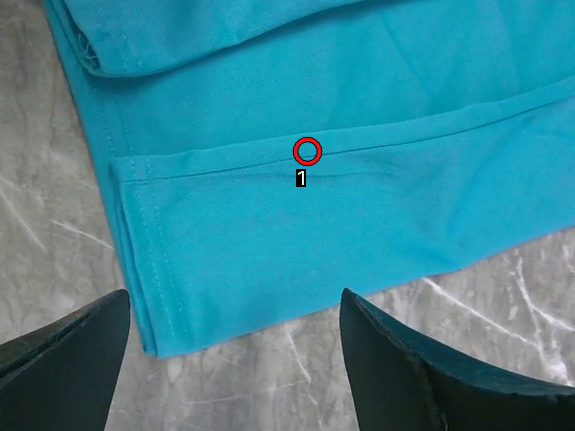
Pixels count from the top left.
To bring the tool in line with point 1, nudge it right.
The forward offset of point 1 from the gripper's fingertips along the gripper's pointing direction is 3.6 inches.
